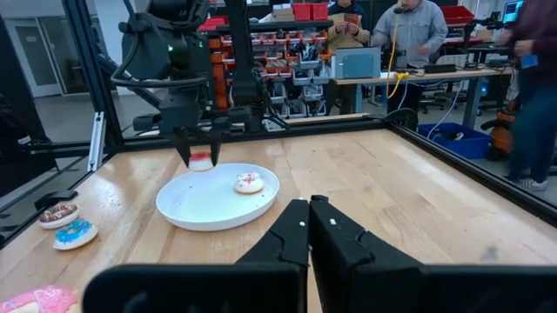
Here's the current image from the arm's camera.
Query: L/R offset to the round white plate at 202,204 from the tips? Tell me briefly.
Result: 136 millimeters left or so.
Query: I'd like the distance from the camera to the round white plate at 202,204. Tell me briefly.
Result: Somewhere near 452 millimeters.
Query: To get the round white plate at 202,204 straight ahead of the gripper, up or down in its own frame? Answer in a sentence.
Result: Go down.
